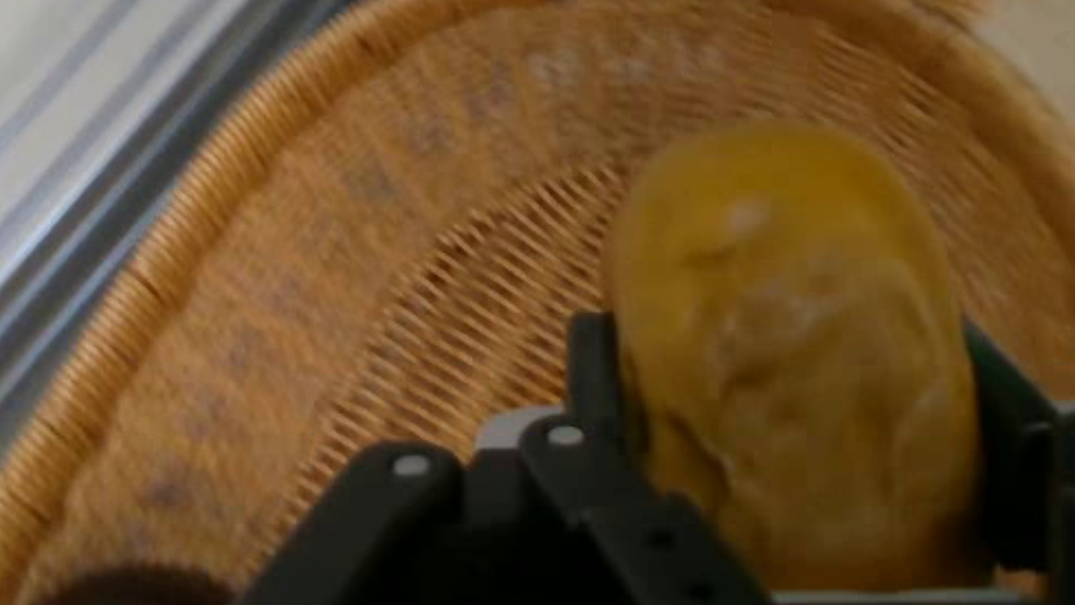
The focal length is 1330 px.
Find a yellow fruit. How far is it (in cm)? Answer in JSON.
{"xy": [788, 355], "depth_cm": 14.8}
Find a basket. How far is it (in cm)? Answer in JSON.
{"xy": [374, 289], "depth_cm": 42.6}
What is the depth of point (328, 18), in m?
0.590
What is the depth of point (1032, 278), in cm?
35.5
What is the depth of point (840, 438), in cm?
14.7
